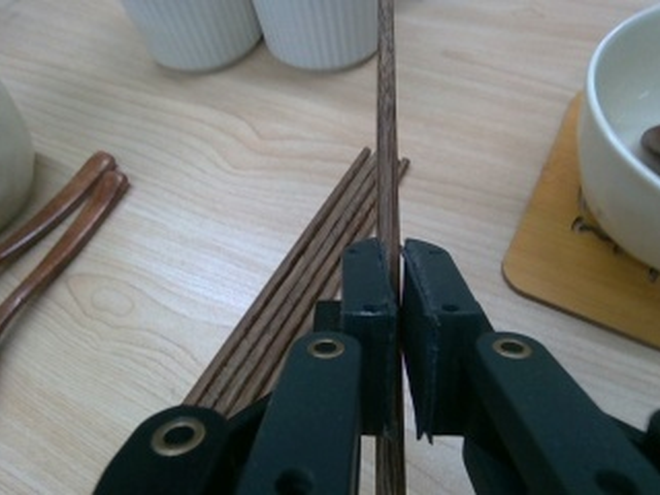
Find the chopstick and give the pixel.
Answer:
[388,124]

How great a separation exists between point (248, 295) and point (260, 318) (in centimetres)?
1.7

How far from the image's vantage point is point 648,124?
0.199 metres

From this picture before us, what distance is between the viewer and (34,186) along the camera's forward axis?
271 millimetres

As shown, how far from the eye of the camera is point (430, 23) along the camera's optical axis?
29.9 centimetres

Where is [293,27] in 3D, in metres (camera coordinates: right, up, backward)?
(-0.020, 0.128, -0.260)

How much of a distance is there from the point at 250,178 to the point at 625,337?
19.3 cm

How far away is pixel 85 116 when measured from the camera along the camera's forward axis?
0.299 meters

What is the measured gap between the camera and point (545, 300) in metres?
0.183

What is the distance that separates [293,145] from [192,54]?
3.90 inches

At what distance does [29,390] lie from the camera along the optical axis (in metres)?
0.202

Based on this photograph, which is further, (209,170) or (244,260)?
(209,170)

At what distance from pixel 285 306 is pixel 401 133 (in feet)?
0.392

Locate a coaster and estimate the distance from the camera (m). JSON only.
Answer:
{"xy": [586, 273], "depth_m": 0.186}

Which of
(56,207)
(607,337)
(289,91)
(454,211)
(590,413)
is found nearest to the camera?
(590,413)

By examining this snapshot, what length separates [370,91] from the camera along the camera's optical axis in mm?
271

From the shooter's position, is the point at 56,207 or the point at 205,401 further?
the point at 56,207

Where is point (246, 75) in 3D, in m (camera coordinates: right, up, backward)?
(-0.054, 0.114, -0.297)

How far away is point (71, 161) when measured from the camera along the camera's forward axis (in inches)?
10.94
